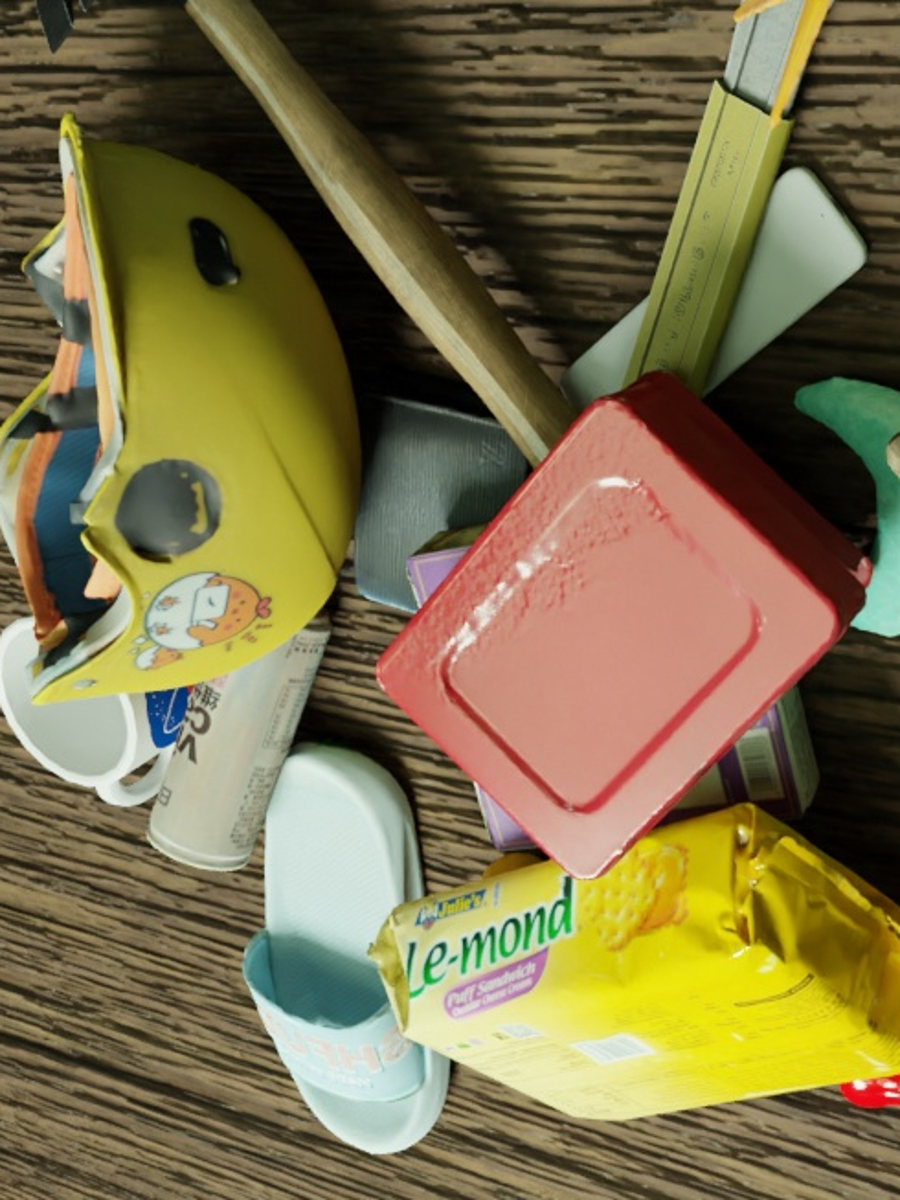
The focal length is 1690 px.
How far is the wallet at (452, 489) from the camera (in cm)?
76.0
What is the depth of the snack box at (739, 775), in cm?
72.5
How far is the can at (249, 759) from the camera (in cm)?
83.0
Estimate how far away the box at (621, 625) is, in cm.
64.4
